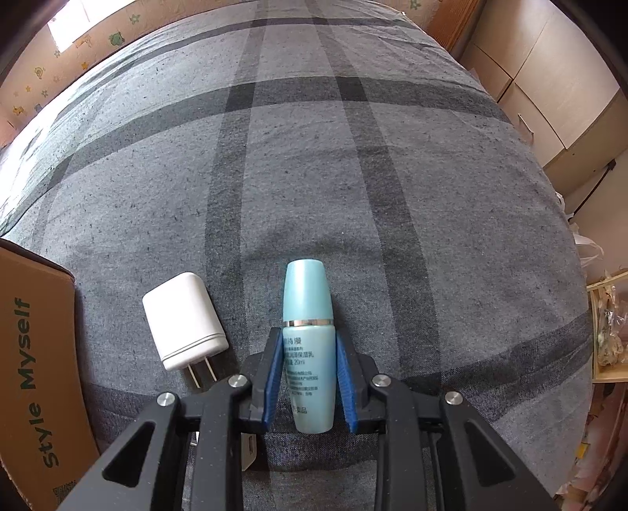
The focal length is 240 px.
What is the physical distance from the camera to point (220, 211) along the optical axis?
160 millimetres

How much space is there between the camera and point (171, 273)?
0.149 metres

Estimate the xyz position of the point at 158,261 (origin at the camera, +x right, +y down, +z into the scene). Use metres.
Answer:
(-0.109, -0.008, 0.151)

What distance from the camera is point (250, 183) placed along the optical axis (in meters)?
0.165

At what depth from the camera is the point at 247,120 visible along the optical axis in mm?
186

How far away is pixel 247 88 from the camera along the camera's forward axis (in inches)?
7.90

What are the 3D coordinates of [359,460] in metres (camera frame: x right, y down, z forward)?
(0.031, 0.116, 0.114)

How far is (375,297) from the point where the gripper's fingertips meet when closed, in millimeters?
46

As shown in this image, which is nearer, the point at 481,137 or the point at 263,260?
the point at 263,260

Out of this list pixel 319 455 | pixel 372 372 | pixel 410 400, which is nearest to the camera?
pixel 410 400

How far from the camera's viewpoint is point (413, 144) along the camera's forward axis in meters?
0.176

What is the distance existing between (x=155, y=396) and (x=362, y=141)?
0.249 meters

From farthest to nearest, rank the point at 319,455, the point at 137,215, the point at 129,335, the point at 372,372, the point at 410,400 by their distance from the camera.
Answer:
the point at 137,215 → the point at 129,335 → the point at 319,455 → the point at 372,372 → the point at 410,400

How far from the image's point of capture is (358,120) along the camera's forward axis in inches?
7.27

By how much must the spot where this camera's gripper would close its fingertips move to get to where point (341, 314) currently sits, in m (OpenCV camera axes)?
(0.017, -0.012, 0.009)

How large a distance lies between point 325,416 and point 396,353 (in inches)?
2.22

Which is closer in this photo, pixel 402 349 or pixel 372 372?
pixel 372 372

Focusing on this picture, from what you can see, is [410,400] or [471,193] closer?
[410,400]

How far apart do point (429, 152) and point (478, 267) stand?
0.107 m

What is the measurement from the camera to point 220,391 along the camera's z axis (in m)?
0.071

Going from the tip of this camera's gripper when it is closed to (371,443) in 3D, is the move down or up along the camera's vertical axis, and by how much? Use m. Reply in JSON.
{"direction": "down", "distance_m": 0.067}

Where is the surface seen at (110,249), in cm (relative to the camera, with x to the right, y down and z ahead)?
(-16.8, -1.9, 15.3)

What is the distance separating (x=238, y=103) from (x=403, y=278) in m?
0.224

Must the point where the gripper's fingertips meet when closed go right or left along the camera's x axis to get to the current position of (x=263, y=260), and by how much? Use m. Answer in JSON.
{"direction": "left", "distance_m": 0.030}

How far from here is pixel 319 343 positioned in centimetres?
10.8

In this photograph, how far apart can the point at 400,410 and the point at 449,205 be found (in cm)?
15.6

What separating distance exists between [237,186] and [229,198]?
0.012 meters
